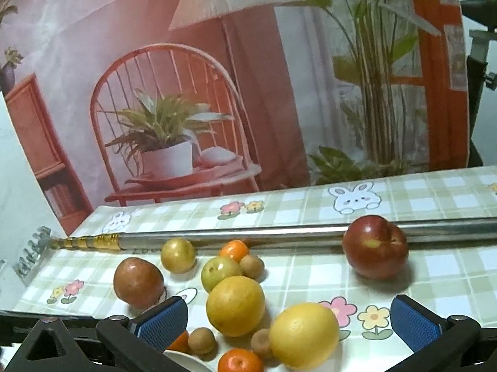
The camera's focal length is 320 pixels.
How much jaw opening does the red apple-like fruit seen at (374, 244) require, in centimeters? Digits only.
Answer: 7
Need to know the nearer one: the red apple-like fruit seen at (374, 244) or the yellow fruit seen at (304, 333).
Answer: yellow fruit
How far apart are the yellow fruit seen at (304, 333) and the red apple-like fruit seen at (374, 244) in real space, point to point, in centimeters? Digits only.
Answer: 11
